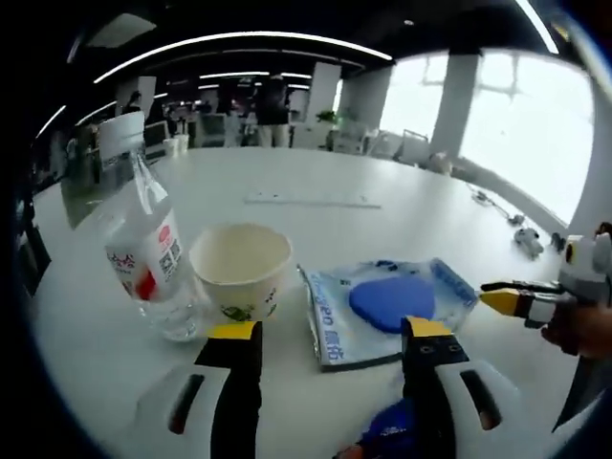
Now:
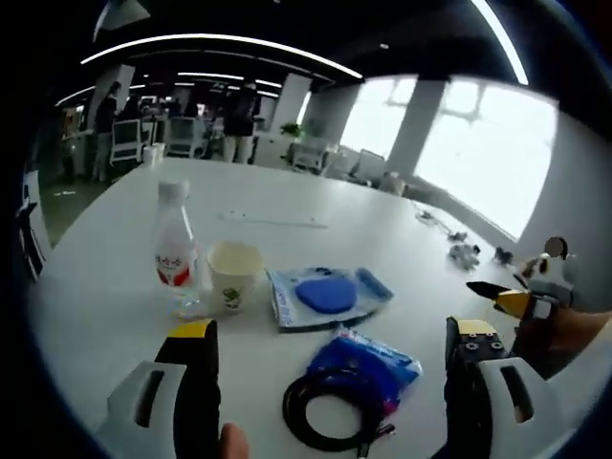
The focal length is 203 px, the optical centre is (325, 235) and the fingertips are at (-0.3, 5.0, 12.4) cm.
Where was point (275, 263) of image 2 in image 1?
[317, 258]
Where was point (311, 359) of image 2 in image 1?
[370, 418]
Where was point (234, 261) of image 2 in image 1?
[242, 258]
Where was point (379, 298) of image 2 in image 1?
[464, 303]
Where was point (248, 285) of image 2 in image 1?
[263, 299]
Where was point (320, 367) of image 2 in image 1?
[383, 432]
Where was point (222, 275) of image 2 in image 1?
[215, 286]
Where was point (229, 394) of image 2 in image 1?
out of view
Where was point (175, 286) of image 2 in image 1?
[143, 300]
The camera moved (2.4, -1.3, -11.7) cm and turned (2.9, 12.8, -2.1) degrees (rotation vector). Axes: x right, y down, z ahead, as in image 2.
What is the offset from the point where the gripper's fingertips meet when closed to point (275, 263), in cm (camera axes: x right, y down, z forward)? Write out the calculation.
Same point in image 1: (317, 258)
Lens distortion: small
Without the rotation = (317, 258) rotated by (-2.9, -12.8, 2.1) degrees = (269, 268)
Disparity in x = 269 − 275 = -6 px, too small to triangulate
Depth by eye ≈ 37.6 cm
Right of the camera ≈ -9.5 cm
Down from the camera ≈ 5.3 cm
From the fingertips = (right, down, depth) − fingertips = (-9.5, 5.3, 37.6) − (-0.3, 5.0, 12.4) = (-9.2, 0.3, 25.2) cm
Between the fingers? no
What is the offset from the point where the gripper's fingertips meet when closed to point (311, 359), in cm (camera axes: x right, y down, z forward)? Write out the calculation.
Same point in image 1: (370, 418)
Lens distortion: too large to triangulate
Depth by eye ≈ 22.7 cm
Right of the camera ≈ -1.9 cm
Down from the camera ≈ 15.9 cm
From the fingertips = (right, down, depth) − fingertips = (-1.9, 15.9, 22.7) − (-0.3, 5.0, 12.4) = (-1.6, 10.9, 10.3) cm
Between the fingers? no
